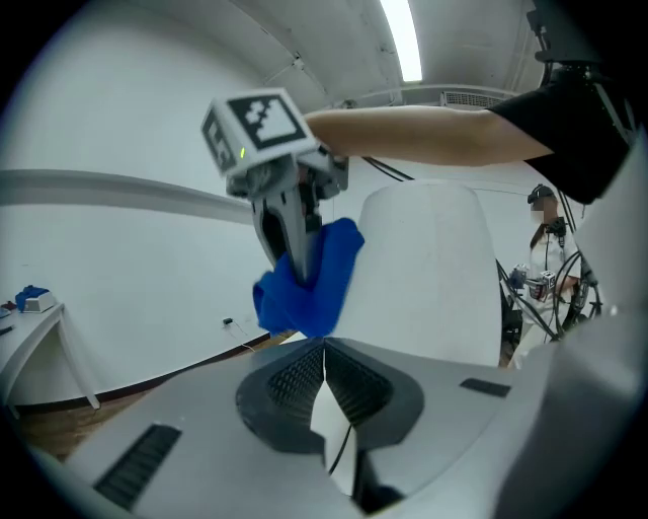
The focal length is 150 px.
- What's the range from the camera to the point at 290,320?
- 13.8 centimetres
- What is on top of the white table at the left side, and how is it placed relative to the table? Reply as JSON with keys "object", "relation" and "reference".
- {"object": "blue and white item", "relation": "on", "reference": "white table"}
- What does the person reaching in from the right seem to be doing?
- Handling a cloth with a hand-held gripper
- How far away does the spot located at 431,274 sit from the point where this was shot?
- 9.7 centimetres
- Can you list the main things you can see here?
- Blue cloth, grippers, marker cube, a person's arm, another person in the background, white table, ceiling light, white walls
